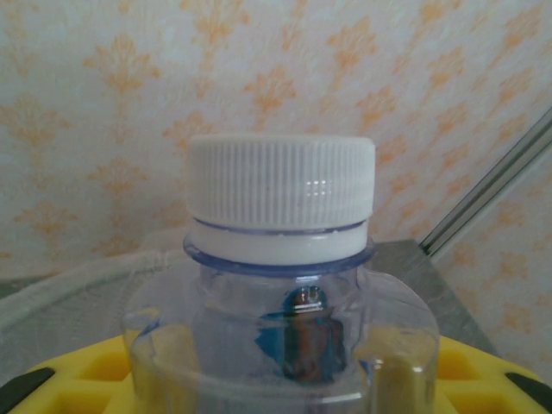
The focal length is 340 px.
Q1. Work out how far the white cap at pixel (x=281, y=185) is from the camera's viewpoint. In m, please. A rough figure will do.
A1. I'd estimate 0.08m.

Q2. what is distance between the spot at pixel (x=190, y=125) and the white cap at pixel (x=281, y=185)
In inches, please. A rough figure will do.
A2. The distance is about 12in.

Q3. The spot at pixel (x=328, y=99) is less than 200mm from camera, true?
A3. No

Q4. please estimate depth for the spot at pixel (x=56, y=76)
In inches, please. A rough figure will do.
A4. That's 11in.

